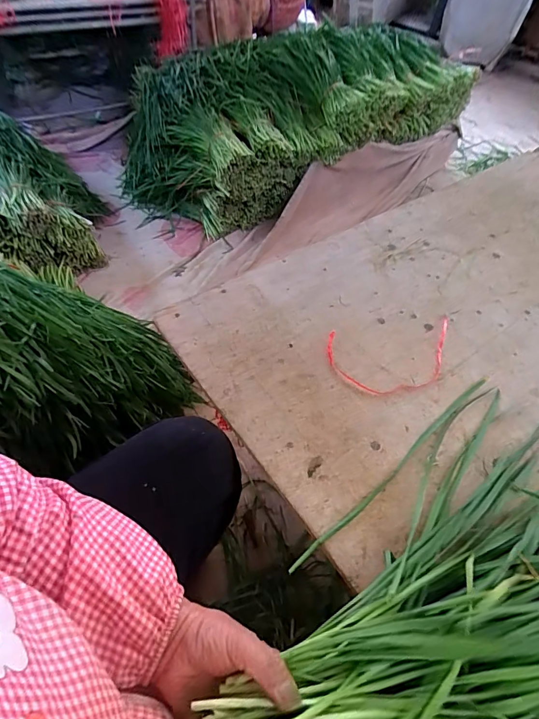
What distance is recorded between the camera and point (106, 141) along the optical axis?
139.4cm

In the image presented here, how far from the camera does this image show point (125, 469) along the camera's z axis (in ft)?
1.219

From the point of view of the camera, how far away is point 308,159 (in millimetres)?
1161

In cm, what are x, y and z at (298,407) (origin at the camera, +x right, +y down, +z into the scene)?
(3.5, 5.8, 46.1)

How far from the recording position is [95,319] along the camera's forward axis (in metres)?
0.780

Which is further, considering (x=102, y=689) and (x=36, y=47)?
(x=36, y=47)

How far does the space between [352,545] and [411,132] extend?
1364mm

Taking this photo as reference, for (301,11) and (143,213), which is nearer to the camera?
(143,213)

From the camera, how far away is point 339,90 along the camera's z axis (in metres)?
1.120

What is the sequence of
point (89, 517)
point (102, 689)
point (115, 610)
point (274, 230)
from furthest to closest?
point (274, 230) > point (89, 517) > point (115, 610) > point (102, 689)

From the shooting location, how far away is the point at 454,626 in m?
0.282

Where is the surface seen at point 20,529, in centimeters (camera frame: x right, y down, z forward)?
(-18.0, 12.3, 27.7)

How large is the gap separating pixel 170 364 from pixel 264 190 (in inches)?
25.55

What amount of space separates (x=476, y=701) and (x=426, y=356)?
0.359 metres

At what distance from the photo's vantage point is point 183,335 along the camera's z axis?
1.677 feet

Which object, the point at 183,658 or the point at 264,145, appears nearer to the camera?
the point at 183,658

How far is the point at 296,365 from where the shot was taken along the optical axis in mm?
496

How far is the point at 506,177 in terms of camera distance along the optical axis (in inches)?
32.38

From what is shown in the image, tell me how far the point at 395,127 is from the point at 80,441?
1283 millimetres

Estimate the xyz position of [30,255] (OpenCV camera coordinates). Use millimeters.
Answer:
(-591, -257, 948)

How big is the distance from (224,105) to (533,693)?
1268 mm

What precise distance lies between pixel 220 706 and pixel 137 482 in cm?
18.4

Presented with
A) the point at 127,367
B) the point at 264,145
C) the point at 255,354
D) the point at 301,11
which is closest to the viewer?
the point at 255,354
